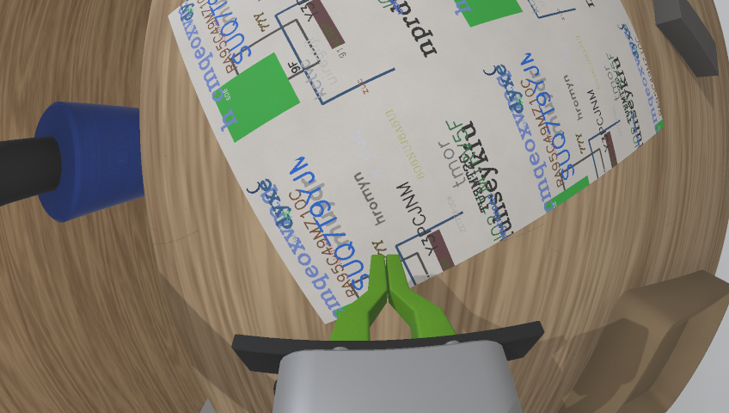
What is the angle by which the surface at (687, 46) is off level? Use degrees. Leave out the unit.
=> 90
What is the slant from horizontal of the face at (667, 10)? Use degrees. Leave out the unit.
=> 90
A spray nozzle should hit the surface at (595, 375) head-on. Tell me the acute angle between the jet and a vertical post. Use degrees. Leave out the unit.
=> 90
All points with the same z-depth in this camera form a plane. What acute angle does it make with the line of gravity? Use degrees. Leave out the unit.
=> 78
